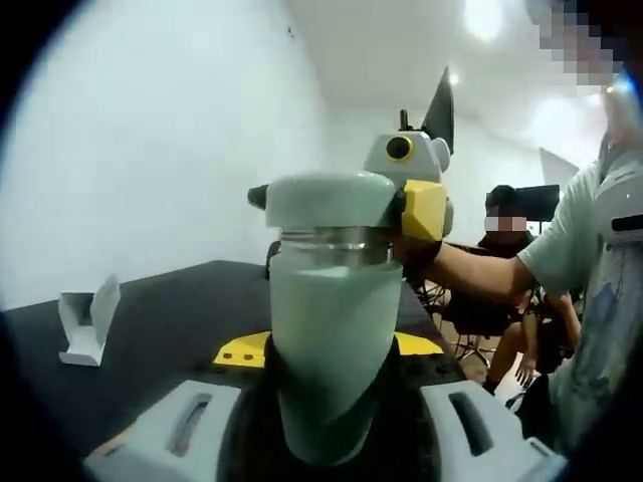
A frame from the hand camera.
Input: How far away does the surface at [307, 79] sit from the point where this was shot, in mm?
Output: 1442 millimetres
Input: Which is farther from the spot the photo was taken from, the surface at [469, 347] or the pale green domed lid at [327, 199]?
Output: the surface at [469, 347]
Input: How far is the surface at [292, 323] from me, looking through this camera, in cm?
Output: 7.8 centimetres
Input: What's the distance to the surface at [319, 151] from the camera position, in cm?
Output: 196.9 centimetres
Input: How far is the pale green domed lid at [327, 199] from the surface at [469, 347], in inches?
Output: 68.0 inches
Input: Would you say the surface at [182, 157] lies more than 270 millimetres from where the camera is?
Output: yep
